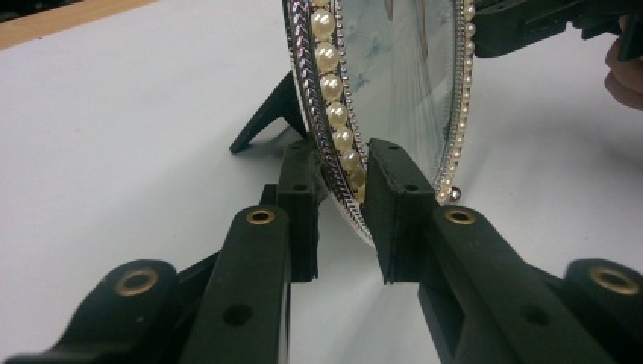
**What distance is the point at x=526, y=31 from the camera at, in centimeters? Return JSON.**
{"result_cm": 15.5}

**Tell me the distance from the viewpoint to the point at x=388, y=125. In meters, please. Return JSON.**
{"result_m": 0.123}

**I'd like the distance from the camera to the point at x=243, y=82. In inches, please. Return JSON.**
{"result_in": 10.2}

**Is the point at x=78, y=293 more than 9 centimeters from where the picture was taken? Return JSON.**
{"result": true}

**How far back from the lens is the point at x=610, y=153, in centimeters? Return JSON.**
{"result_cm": 24.1}

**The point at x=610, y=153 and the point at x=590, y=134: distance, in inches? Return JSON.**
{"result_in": 0.9}

